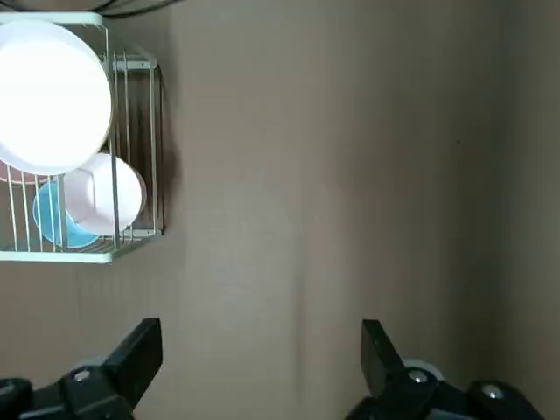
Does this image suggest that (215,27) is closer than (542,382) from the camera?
Yes

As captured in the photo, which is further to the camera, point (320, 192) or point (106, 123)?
point (320, 192)

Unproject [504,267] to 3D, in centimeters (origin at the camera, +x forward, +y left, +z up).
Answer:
(59.8, -39.6, -9.3)

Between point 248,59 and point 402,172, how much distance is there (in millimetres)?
331

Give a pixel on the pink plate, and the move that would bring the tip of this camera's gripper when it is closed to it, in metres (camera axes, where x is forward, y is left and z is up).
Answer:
[105,193], offset (0.377, 0.270, 0.084)

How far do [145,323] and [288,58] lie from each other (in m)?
0.546

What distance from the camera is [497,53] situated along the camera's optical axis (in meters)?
0.559

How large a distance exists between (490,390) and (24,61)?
56.0 centimetres

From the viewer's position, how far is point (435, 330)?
0.618m

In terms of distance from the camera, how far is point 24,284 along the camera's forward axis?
652 millimetres

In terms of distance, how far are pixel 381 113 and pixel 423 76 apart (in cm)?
9.1

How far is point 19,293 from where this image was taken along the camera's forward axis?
0.654 metres

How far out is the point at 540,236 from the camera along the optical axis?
589 mm

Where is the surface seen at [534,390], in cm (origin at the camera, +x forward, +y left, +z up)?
(62.2, -46.6, -32.4)

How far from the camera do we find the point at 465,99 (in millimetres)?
570

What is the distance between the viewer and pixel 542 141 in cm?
57.0

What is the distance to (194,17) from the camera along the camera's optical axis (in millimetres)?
578

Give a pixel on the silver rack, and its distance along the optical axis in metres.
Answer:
(133,66), 0.588 metres

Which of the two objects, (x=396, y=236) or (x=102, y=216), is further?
(x=396, y=236)
